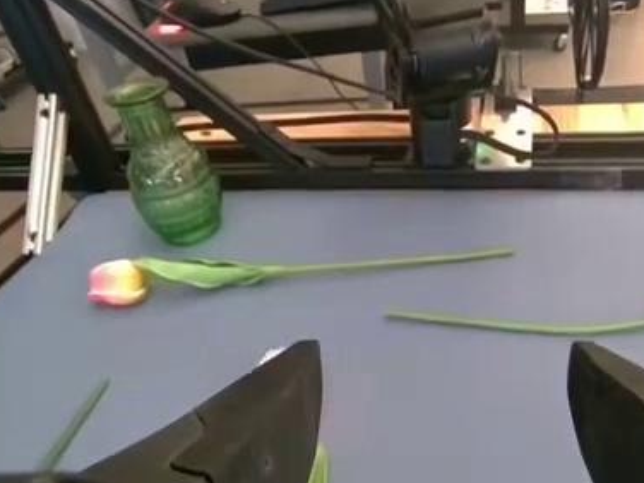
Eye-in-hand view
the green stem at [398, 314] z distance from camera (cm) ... 39.2
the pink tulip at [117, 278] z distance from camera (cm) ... 42.1
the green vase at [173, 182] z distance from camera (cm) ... 45.3
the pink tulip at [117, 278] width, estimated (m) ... 0.044
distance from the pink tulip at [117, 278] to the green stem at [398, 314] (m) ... 0.218
